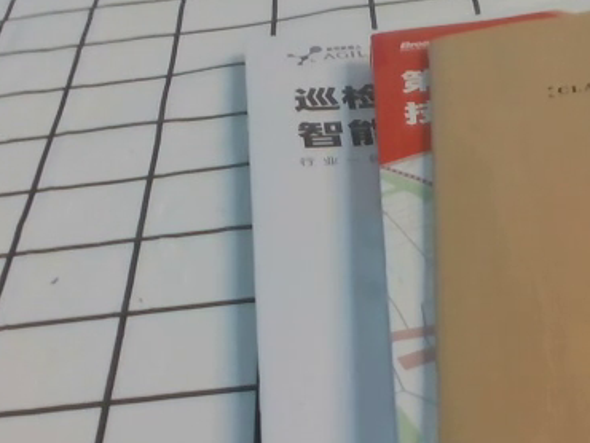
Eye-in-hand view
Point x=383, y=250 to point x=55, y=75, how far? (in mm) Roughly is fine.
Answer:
Estimated: 246 mm.
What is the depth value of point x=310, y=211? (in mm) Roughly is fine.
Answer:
It's about 365 mm away.
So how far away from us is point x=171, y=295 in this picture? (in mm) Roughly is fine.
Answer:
Roughly 359 mm from the viewpoint.
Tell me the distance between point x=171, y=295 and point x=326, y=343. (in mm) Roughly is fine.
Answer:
approx 74 mm
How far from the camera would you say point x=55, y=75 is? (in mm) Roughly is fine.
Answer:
503 mm or so.
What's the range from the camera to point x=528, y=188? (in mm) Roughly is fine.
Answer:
Somewhere near 319 mm.
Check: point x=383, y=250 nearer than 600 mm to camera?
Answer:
yes
